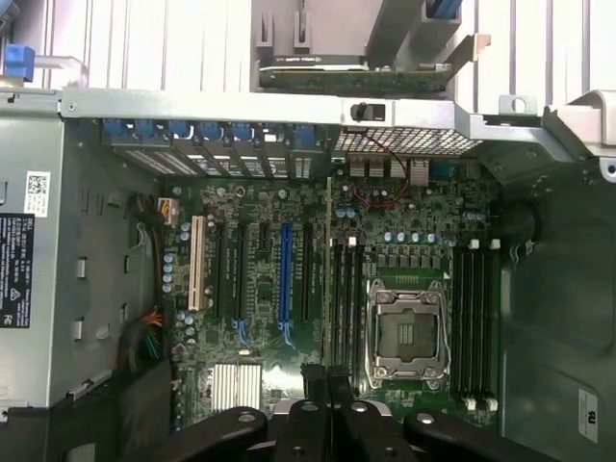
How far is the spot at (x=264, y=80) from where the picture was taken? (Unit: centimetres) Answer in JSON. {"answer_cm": 32.7}
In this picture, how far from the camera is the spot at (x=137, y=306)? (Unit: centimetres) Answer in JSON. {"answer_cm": 31.9}
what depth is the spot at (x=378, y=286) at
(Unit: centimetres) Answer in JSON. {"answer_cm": 35.8}
